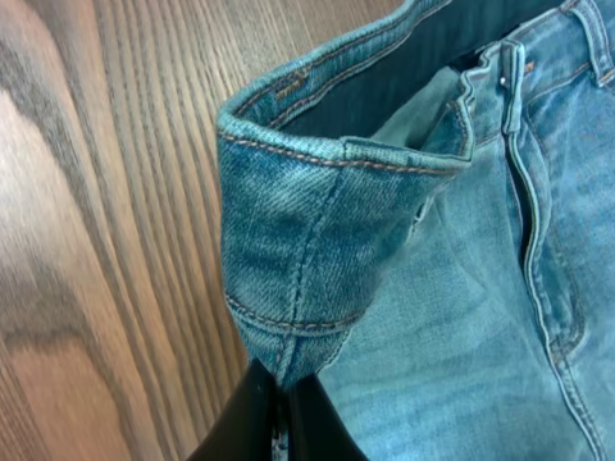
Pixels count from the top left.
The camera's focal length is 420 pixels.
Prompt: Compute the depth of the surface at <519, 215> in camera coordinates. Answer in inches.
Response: 9.3 inches

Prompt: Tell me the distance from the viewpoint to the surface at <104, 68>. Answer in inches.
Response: 7.9 inches

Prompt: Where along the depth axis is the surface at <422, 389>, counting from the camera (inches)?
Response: 8.9 inches

